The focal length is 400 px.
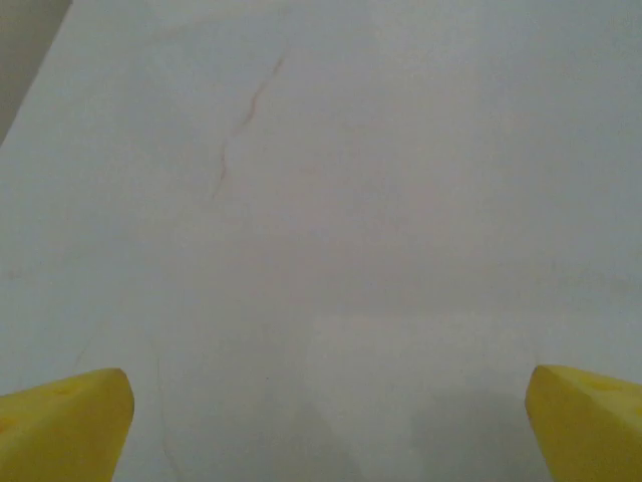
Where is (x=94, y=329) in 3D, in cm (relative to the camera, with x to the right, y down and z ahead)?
(-10.8, 4.2, 18.6)

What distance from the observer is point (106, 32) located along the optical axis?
29.6cm

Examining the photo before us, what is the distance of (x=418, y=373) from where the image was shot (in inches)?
5.40

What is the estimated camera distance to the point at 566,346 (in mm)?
127

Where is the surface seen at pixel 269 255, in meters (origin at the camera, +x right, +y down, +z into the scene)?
(-0.023, 0.007, 0.174)

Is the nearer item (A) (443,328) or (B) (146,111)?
(A) (443,328)

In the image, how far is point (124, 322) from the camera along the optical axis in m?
0.182

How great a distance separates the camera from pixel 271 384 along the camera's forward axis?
0.494 ft

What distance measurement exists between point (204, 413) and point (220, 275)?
57mm

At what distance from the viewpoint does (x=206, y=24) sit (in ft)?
0.860

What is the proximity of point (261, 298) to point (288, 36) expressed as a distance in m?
0.159

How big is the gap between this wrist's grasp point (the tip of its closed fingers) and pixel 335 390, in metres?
0.053

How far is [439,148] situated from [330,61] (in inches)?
3.33

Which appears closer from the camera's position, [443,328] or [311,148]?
[443,328]

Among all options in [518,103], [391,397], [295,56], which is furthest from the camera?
[295,56]

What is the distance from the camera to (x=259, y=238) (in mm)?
179

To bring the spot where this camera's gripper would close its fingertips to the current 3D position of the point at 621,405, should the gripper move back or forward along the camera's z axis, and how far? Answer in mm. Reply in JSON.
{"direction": "back", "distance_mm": 24}

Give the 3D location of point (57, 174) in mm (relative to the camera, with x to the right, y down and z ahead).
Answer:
(-164, -41, 242)

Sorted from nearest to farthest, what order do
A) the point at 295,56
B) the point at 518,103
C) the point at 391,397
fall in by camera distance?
the point at 391,397
the point at 518,103
the point at 295,56

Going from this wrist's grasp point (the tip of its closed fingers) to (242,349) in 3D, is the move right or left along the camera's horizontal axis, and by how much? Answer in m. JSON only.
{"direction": "left", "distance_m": 0.034}

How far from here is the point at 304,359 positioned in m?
0.151

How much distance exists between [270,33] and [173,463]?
0.230 meters

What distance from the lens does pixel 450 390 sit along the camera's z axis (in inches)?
5.20

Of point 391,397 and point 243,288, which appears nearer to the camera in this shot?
point 391,397

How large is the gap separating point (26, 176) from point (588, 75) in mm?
316

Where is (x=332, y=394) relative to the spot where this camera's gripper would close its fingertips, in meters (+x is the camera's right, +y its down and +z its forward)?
(0.002, 0.021, 0.049)

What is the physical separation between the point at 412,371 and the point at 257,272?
76 mm
